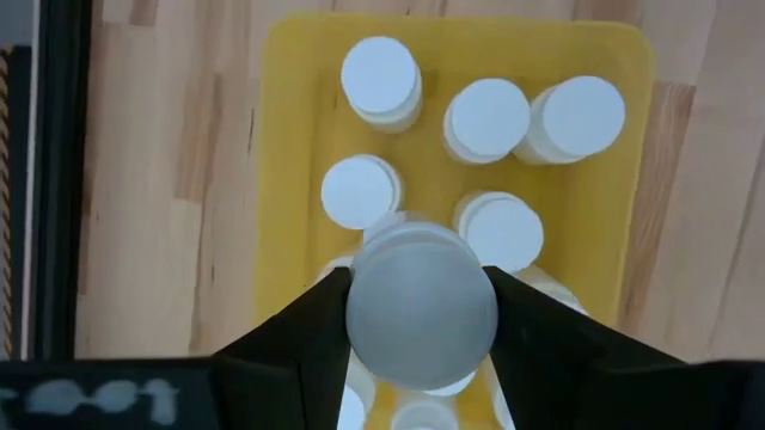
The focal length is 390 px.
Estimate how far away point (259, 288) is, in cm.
27.3
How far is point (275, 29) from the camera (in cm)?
19.1
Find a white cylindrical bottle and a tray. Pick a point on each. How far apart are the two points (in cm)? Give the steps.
White cylindrical bottle: at (577, 108), depth: about 17.1 cm
Tray: at (534, 53), depth: about 19.6 cm
Offset across the image: about 3.7 cm
Depth offset = 19.6 - 17.1 = 2.5 cm
Straight-line distance = sqrt(offset across the image^2 + depth offset^2) = sqrt(3.7^2 + 2.5^2) = 4.5 cm
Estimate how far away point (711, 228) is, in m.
0.24
